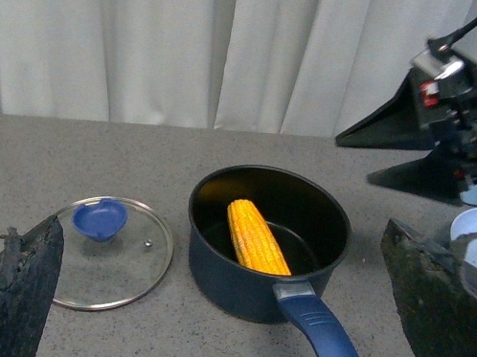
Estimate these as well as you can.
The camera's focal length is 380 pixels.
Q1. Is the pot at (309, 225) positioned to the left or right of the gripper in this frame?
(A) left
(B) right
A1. B

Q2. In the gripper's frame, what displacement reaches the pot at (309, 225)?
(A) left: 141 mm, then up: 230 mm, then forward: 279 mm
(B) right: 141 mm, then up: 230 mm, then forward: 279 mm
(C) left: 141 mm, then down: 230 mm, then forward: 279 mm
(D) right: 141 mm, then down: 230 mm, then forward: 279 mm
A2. D

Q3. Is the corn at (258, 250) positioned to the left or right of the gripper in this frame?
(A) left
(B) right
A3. B

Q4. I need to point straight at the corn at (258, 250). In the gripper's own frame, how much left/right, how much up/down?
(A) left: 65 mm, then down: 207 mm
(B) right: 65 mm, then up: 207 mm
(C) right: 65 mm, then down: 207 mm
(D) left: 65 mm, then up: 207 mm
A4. C

